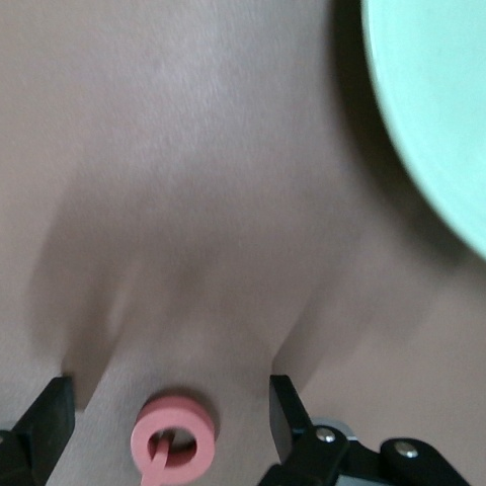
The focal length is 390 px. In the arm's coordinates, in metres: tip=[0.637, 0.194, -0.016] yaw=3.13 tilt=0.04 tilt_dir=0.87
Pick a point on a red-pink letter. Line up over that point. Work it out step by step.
Red-pink letter: pixel (172, 441)
Where the gripper would land: (170, 387)
Gap right in the picture ≈ 0.001 m
Gap up in the picture ≈ -0.018 m
Picture right, in the arm's axes = (cos(yaw), sin(yaw)) = (cos(3.13), sin(3.13)) = (-1.000, 0.012)
Picture up, in the arm's axes = (-sin(yaw), cos(yaw)) = (-0.012, -1.000)
Move = gap right × picture right + gap up × picture up = 0.001 × (-1.000, 0.012) + (-0.018) × (-0.012, -1.000) = (-0.001, 0.018) m
New position = tip + move = (0.637, 0.194) + (-0.001, 0.018) = (0.636, 0.212) m
Length of the move = √((-0.001)² + 0.018²) = 0.018 m
Lined up before the move (within 0.02 m)? 0.018 < 0.02, so yes
